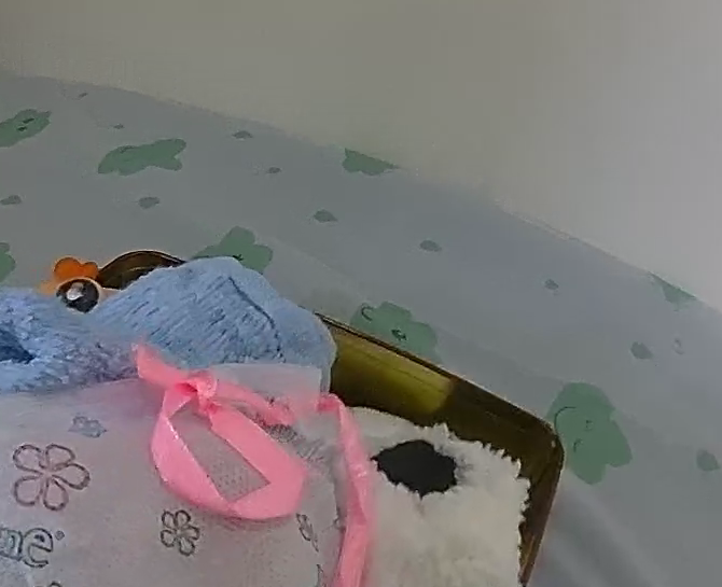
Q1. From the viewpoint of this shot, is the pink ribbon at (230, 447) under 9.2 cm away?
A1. Nope.

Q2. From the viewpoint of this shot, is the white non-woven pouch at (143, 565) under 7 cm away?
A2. Nope.

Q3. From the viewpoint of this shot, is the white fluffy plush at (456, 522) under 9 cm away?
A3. Nope.

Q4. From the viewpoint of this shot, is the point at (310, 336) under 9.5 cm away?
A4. Nope.

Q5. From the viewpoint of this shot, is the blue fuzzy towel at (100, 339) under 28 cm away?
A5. Yep.

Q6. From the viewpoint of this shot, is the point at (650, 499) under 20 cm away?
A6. Nope.

